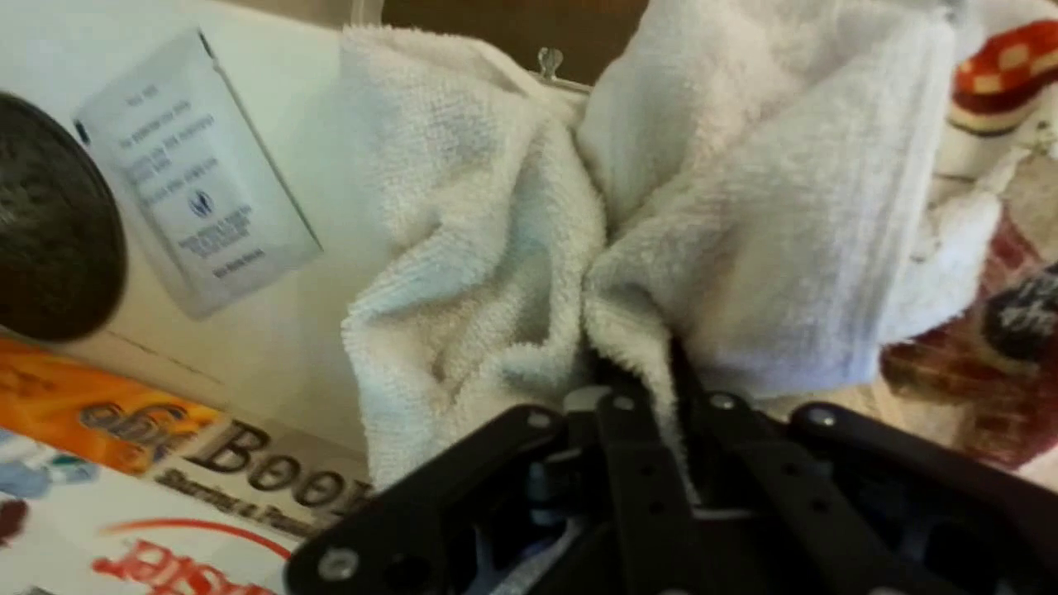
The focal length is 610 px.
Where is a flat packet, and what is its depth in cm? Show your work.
Location: (202, 182)
Edge pixels: (132, 68), (254, 290)
Size in the image = √((254 − 132)² + (290 − 68)²) = 253 px
True size ≈ 8.0 cm
Depth = focal length × true size / size in the image = 610 × 8.0 / 253 = 19.3 cm
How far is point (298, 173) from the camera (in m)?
0.19
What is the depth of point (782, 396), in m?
0.14
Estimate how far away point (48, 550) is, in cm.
15.9
